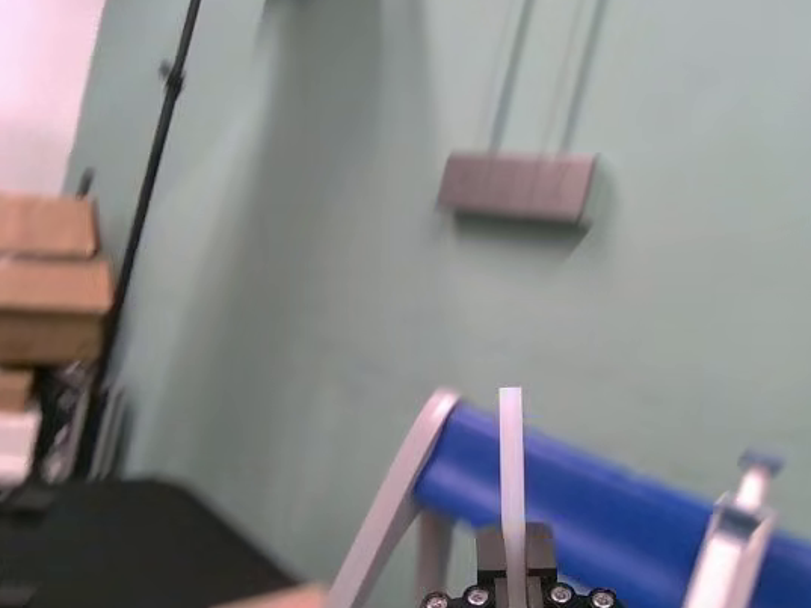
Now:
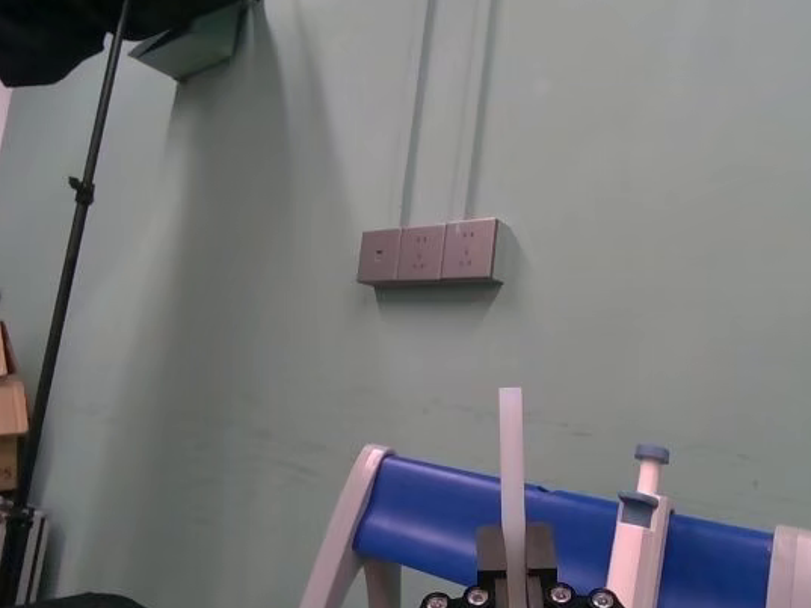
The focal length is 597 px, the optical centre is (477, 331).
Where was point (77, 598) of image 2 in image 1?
[145, 479]
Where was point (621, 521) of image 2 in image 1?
[714, 533]
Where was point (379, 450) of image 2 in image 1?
[448, 401]
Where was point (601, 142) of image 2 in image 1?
[727, 83]
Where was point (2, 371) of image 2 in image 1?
[89, 250]
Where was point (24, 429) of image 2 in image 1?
[106, 309]
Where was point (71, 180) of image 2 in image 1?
[163, 64]
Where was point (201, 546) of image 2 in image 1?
[258, 444]
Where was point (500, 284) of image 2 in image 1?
[588, 229]
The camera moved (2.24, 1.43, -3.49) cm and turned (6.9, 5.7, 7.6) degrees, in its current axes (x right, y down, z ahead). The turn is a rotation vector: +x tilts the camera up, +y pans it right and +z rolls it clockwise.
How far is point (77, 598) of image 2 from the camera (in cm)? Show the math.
In image 1: (145, 479)
Lens distortion: small
Corrected for the turn = (145, 479) rotated by (-6.9, -5.7, -7.6) degrees = (76, 623)
Shift in y = 623 - 598 = 25 px
Pixels from centre = 623 - 331 = 292 px
Depth = (focal length × move down - pixels from centre × move ahead) / shift = (597 × 1.43 - 292 × (-3.49)) / 25 = (853.71 - (-1019.08)) / 25 = 1872.79 / 25 = 74.9 cm
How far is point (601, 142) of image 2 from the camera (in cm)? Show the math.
In image 1: (727, 83)
Lens distortion: small
Corrected for the turn = (727, 83) rotated by (-6.9, -5.7, -7.6) degrees = (624, 146)
Shift in x = 624 - 601 = 23 px
Pixels from centre = 624 - 477 = 147 px
Depth = (focal length × move right - pixels from centre × move ahead) / shift = (597 × 2.24 - 147 × (-3.49)) / 23 = (1337.28 - (-513.03)) / 23 = 1850.31 / 23 = 80.4 cm
